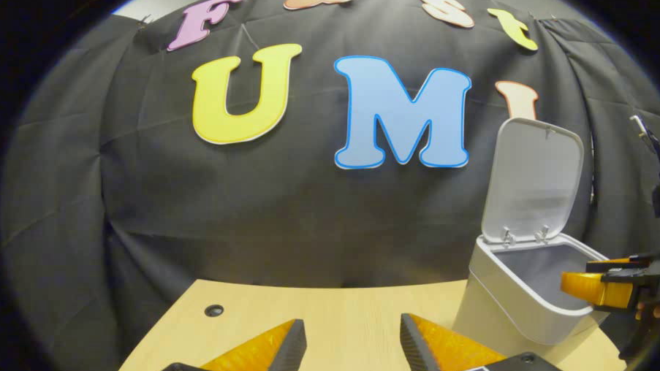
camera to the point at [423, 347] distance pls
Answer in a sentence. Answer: In this image, the depth of the point at [423, 347] is roughly 8.4 cm.
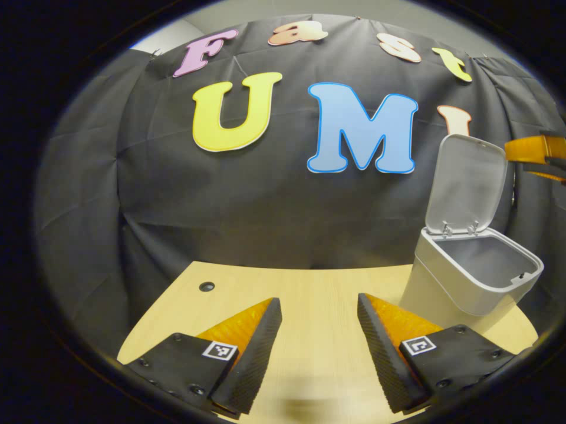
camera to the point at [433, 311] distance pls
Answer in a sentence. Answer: In this image, the depth of the point at [433, 311] is roughly 23.8 cm.
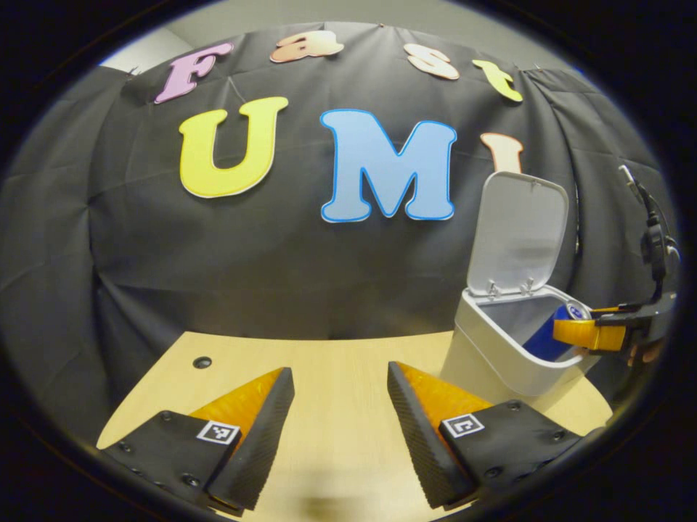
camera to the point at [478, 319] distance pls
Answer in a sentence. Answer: In this image, the depth of the point at [478, 319] is roughly 31.6 cm.
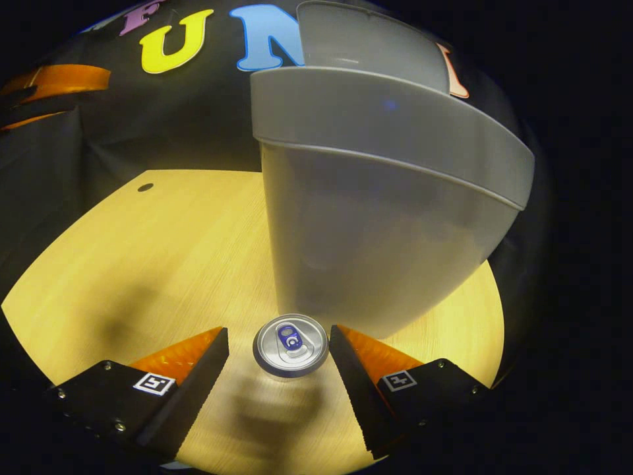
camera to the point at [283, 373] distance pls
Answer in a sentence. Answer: In this image, the depth of the point at [283, 373] is roughly 12.0 cm.
